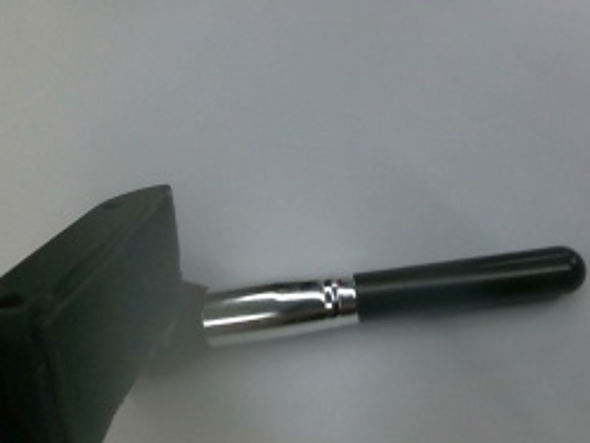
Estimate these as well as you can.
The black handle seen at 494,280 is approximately 1.6cm in width.
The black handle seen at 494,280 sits 17.1cm from the camera.
